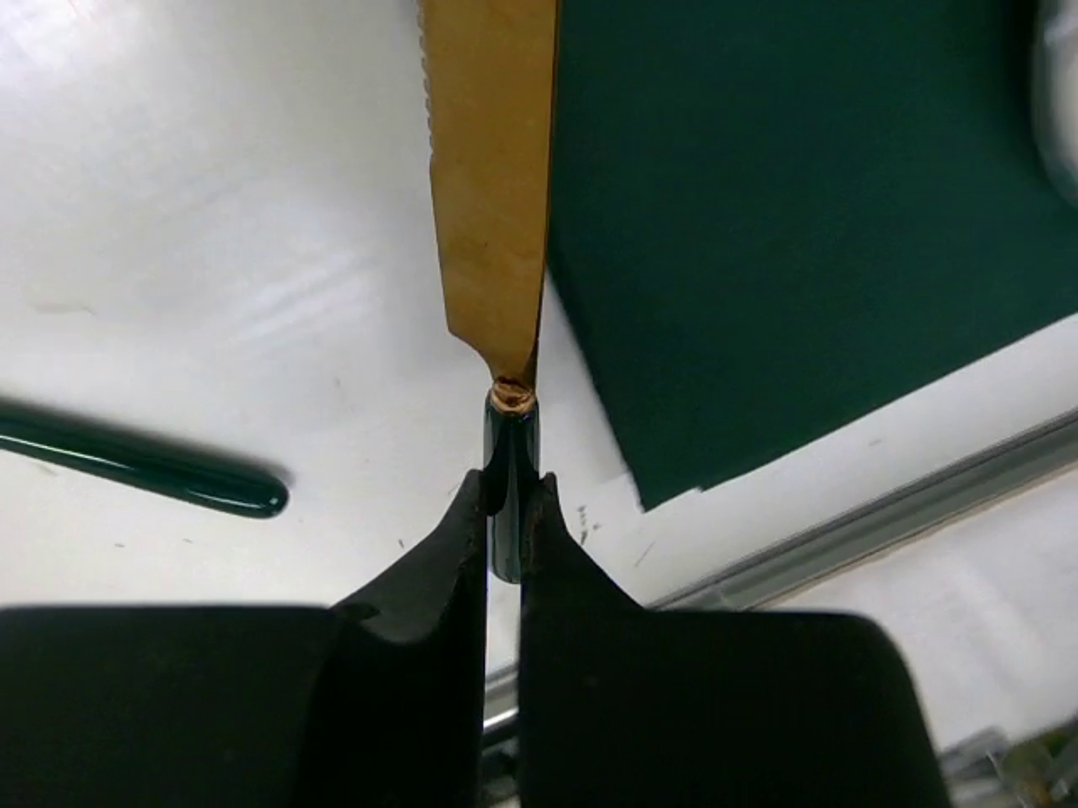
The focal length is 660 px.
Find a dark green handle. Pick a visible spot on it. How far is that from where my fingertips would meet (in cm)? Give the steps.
Where the fingertips would meet: pixel (512, 484), depth ≈ 14.9 cm
Dark green handle: pixel (140, 462), depth ≈ 19.0 cm
Ahead = object depth - fingertip depth = 19.0 - 14.9 = 4.1 cm
Right of the fingertips ≈ -11.0 cm
Down from the fingertips ≈ -0.2 cm
Total distance = √(ahead² + right² + down²) = √(4.1² + (-11.0)² + (-0.2)²) = 11.7 cm
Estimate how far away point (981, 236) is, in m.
0.226
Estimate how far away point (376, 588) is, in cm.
8.6
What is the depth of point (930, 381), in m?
0.274
